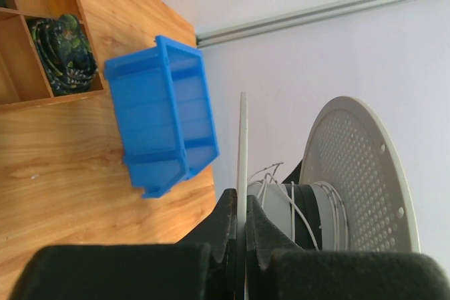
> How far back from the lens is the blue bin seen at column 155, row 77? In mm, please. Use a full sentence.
The camera sees the blue bin seen at column 155, row 77 at a depth of 426 millimeters.
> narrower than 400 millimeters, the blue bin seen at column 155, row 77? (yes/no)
Yes
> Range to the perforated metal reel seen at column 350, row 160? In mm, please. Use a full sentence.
The perforated metal reel seen at column 350, row 160 has a depth from the camera of 161 millimeters.
